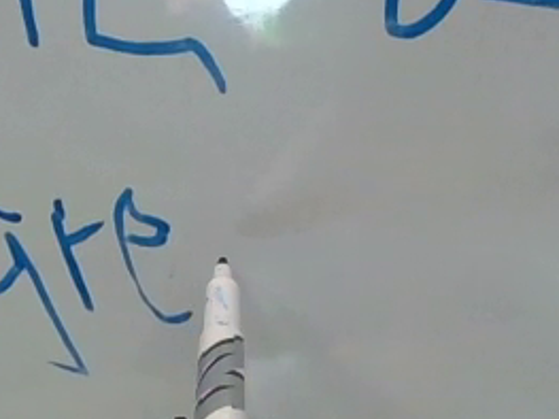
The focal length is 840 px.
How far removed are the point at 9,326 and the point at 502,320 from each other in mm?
140

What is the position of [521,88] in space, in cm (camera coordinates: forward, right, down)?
(18.6, 5.2, -2.6)

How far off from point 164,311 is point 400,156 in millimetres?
78

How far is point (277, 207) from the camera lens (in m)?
0.209

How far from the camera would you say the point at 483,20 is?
0.598 ft

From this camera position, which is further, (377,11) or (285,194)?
(285,194)

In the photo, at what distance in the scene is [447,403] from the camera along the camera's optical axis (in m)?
0.224

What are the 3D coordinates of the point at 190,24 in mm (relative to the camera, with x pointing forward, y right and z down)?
(195, -20, -41)

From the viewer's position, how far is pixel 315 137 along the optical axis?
0.200m

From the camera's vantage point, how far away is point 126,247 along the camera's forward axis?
22.2cm

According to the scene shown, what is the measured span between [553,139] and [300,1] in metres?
0.063

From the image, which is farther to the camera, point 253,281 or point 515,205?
point 253,281

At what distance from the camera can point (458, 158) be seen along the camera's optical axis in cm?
19.5

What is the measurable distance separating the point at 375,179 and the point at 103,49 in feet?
0.231

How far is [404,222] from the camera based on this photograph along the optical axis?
205mm

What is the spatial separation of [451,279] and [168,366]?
0.085 meters

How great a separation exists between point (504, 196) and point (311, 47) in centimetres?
5.6

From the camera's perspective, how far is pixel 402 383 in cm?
22.4

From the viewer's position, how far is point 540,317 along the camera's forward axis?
0.208m

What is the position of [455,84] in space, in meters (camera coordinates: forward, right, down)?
(0.189, 0.038, -0.027)
